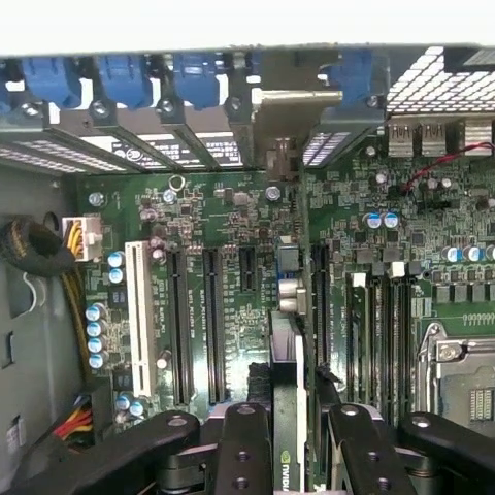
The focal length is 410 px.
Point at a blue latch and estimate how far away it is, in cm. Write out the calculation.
Pixel: (194, 78)
Opposite edges: (175, 82), (217, 81)
Span in pixels = √((217 − 175)² + (82 − 81)²) = 42 px
Physical span ≈ 1.1 cm
Depth = focal length × physical span ÷ span in pixels = 410 × 1.1 ÷ 42 = 10.7 cm
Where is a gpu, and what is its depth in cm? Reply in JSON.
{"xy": [287, 393], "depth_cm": 12.8}
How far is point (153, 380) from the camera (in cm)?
22.9
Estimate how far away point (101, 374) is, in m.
0.234
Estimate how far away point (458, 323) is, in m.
0.237
